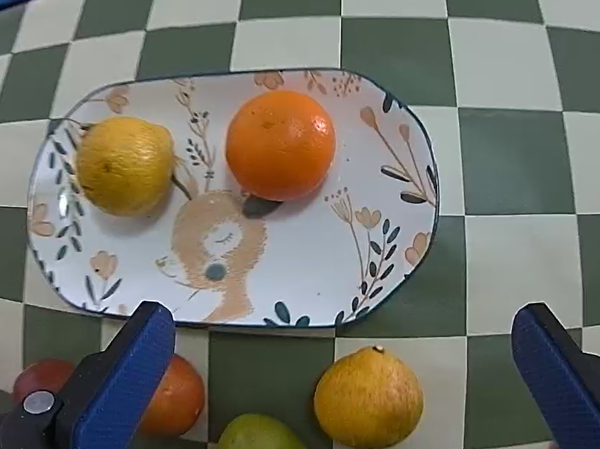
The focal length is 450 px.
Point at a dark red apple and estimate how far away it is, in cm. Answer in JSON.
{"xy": [48, 374], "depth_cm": 22.0}
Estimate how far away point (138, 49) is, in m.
0.331
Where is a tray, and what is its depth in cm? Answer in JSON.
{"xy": [322, 258], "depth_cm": 27.0}
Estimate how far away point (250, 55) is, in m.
0.321
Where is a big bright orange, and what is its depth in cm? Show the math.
Position in the image: (280, 139)
Opposite edges: (280, 90), (280, 200)
Span in pixels = 200 - 90 = 110 px
Physical span: about 6.2 cm
Distance from the camera = focal length * physical span / span in pixels = 450 * 6.2 / 110 = 25.4 cm
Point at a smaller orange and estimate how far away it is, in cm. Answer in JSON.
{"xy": [175, 407], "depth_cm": 21.4}
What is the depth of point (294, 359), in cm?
26.2
